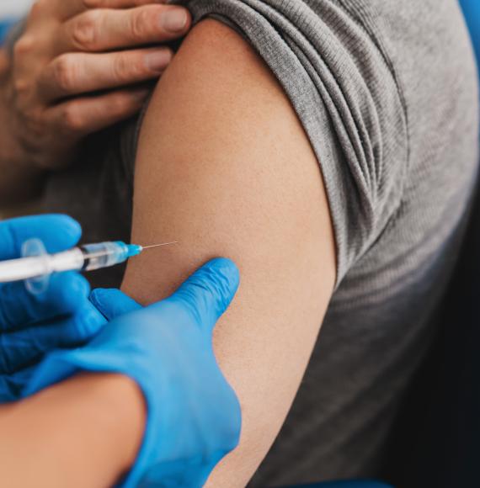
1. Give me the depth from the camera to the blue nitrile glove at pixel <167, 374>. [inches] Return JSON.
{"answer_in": 16.9}
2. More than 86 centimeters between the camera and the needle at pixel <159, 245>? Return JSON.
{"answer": false}
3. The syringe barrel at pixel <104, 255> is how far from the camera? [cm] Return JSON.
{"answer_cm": 48.1}
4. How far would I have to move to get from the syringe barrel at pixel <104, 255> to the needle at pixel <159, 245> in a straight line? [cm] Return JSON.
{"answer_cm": 3.8}
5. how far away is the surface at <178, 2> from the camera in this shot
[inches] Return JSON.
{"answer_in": 21.9}
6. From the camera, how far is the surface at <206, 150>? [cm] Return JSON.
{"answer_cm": 50.1}
